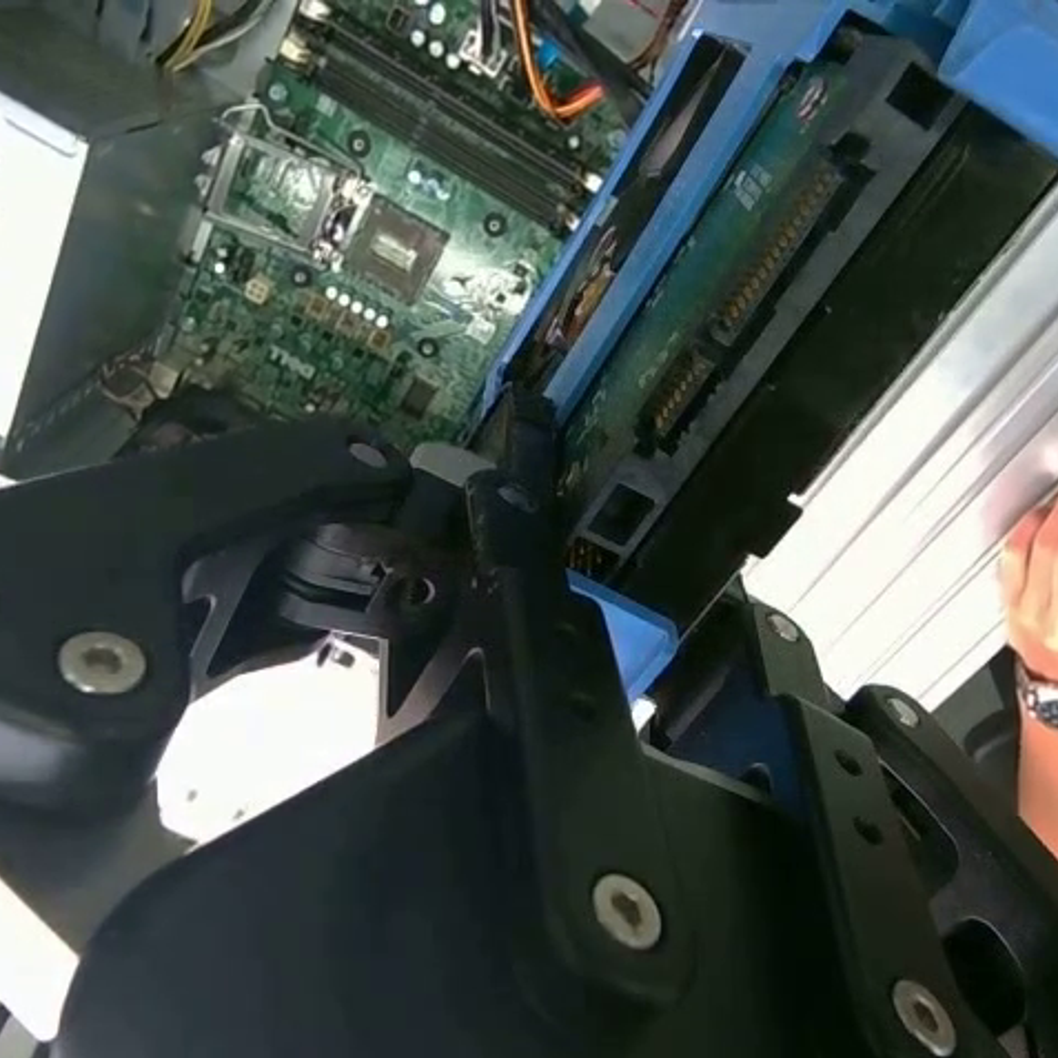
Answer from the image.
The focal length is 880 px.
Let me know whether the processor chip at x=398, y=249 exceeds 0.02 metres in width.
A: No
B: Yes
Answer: B: Yes
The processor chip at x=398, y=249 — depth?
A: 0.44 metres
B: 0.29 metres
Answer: A: 0.44 metres
